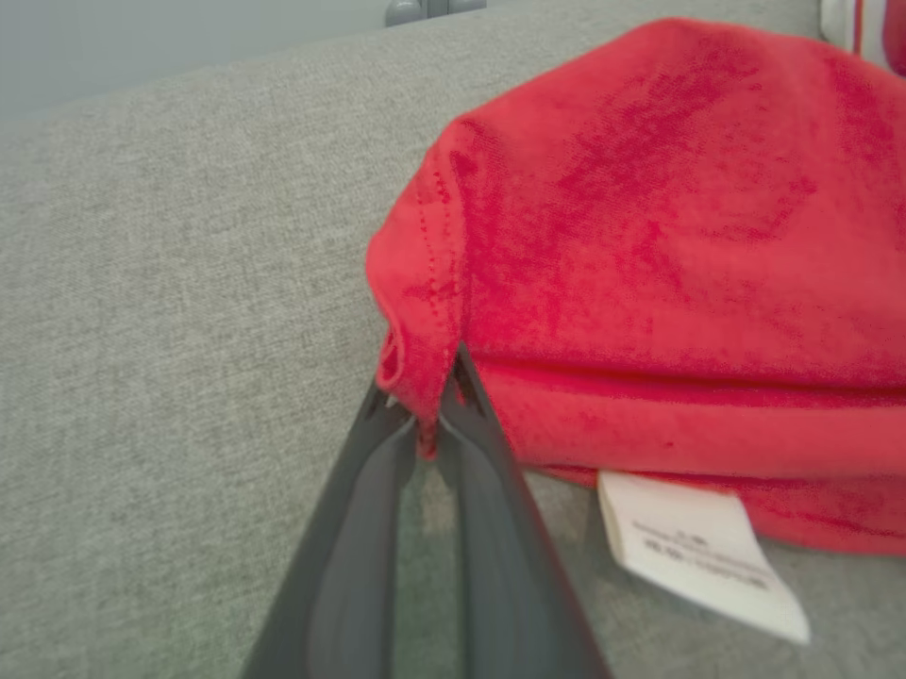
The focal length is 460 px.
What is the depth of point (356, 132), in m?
0.161
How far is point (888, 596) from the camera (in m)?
0.084
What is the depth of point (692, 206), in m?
0.100
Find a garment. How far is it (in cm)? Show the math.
Location: (698, 232)
Edge pixels: (678, 480), (762, 32)
Apparent span = sqrt((762 - 678)^2 + (480 - 32)^2) = 456 px
Actual span: about 9.6 cm
Distance = focal length * actual span / apparent span = 460 * 9.6 / 456 = 9.7 cm
